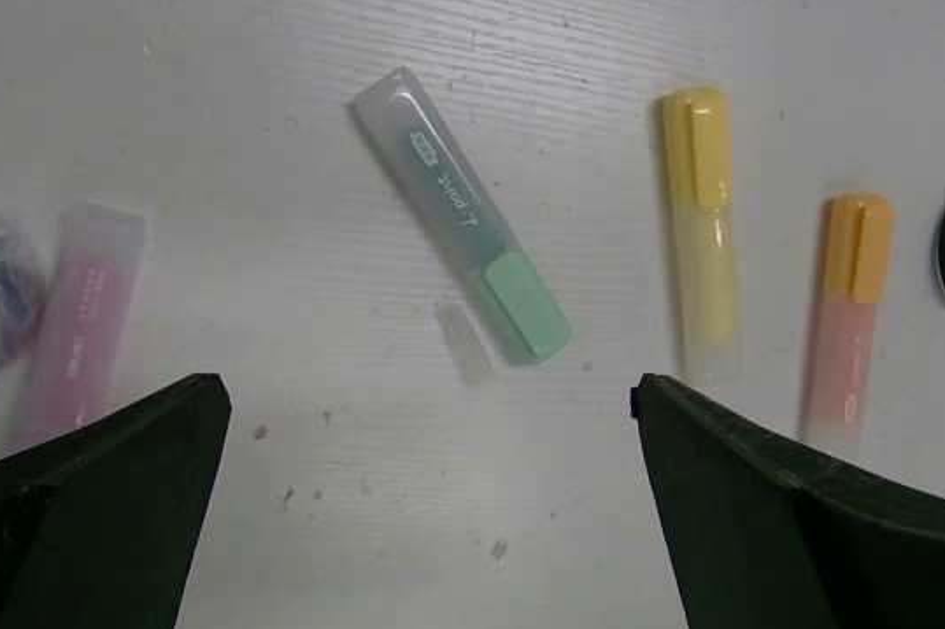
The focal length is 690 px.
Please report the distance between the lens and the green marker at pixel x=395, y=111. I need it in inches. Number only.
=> 9.2
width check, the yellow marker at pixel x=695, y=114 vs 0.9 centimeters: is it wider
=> Yes
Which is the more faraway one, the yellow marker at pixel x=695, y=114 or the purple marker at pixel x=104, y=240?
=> yellow marker
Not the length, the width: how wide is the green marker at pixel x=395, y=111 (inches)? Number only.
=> 0.9
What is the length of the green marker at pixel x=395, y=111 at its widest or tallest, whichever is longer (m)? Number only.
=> 0.116
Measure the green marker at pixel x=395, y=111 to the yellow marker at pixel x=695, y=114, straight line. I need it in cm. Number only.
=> 11.1
